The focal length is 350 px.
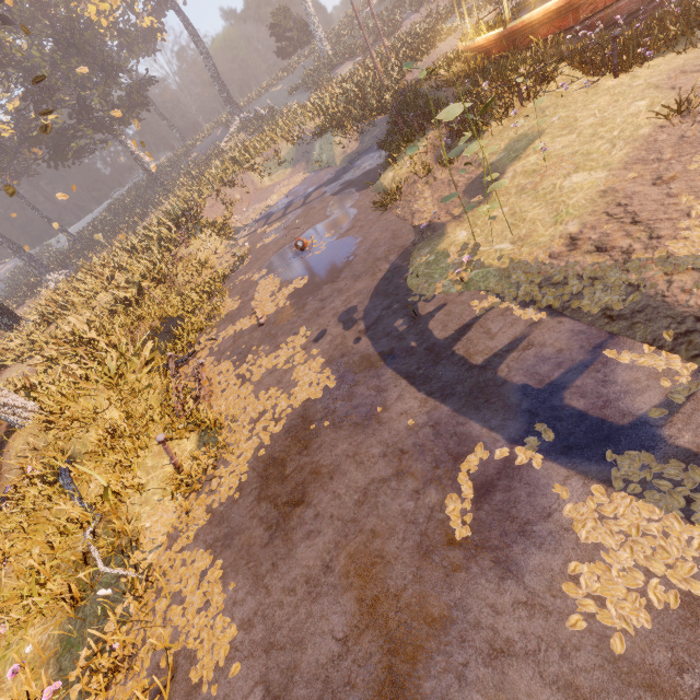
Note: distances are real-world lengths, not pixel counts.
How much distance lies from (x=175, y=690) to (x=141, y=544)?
94.5 inches

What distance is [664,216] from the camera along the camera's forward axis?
477cm

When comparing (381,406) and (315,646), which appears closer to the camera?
(315,646)

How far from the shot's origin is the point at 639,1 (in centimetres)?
1088

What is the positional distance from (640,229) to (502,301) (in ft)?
6.49

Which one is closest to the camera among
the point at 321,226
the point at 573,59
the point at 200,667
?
the point at 200,667

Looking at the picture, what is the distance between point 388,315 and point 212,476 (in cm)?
458

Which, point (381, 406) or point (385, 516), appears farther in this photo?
point (381, 406)

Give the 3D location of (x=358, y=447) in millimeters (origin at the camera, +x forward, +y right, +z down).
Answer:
(5277, 124, 1476)

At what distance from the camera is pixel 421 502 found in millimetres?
4242

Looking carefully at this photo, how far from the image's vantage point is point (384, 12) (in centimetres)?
3575

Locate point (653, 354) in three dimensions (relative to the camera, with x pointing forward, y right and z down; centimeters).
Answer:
(405, 351, 6)

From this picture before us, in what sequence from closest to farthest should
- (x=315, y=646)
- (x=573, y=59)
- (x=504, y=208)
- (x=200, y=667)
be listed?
(x=315, y=646) < (x=200, y=667) < (x=504, y=208) < (x=573, y=59)

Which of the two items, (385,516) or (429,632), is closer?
(429,632)

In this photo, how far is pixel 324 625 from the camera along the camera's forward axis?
12.6 feet

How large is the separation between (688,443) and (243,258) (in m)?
15.1

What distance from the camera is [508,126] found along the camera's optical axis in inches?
366

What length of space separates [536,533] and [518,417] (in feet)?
4.43

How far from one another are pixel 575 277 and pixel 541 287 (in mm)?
493

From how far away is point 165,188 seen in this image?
4328cm

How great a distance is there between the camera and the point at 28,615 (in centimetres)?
552

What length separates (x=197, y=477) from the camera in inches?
260

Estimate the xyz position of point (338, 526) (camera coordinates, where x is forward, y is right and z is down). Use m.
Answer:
(4.57, -0.15, 2.30)
